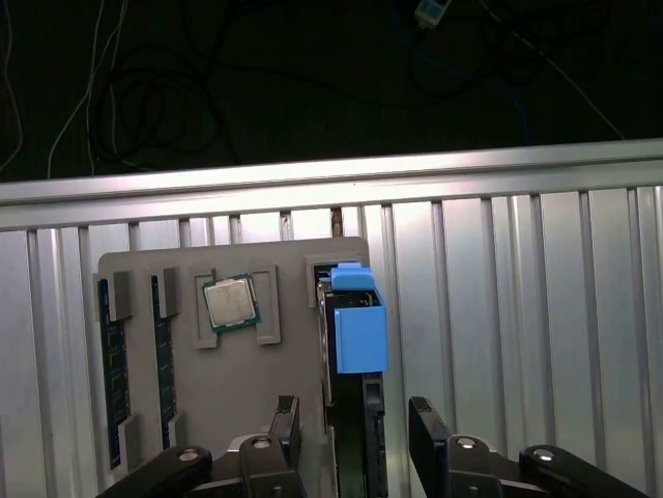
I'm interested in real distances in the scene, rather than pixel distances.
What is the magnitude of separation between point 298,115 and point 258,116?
110 millimetres

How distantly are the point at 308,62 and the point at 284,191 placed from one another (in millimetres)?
926

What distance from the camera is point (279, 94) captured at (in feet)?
3.664

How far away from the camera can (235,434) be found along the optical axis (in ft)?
1.035

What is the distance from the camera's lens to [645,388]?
0.327 m

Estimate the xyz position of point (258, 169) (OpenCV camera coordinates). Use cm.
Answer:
(-5.7, -6.6, 32.0)

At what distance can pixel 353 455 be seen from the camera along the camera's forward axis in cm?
16.7

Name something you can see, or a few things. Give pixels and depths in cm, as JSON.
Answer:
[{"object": "processor", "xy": [228, 303], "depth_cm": 30.0}, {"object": "disk", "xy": [357, 342], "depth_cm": 16.3}, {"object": "blue plastic rail", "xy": [359, 322], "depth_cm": 16.3}, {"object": "memory modules", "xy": [114, 353], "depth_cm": 29.5}, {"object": "grey parts tray", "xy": [280, 364], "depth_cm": 31.4}, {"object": "ribbed aluminium table", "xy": [497, 311], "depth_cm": 32.5}]

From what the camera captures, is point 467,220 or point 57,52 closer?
point 467,220

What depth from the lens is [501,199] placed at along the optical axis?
0.325m

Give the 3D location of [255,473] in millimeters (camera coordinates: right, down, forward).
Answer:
(-19, 54, 101)

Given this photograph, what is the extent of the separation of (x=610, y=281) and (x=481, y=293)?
10.6cm

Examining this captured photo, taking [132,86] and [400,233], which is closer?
[400,233]

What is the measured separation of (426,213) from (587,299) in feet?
0.486

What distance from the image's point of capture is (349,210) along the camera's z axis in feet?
1.058

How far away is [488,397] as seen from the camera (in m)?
0.325

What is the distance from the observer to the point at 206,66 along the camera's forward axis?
43.98 inches

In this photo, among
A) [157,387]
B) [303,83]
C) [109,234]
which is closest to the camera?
[157,387]
